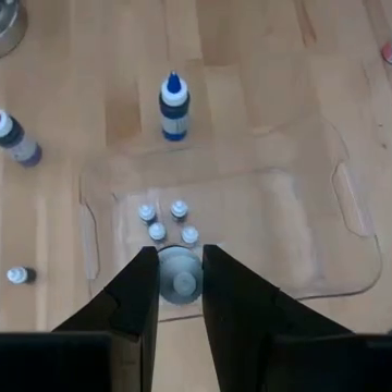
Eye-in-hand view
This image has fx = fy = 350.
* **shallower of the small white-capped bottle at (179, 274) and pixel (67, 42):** small white-capped bottle at (179, 274)
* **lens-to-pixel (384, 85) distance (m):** 0.501
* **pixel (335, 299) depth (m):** 0.415
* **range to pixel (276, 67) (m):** 0.504
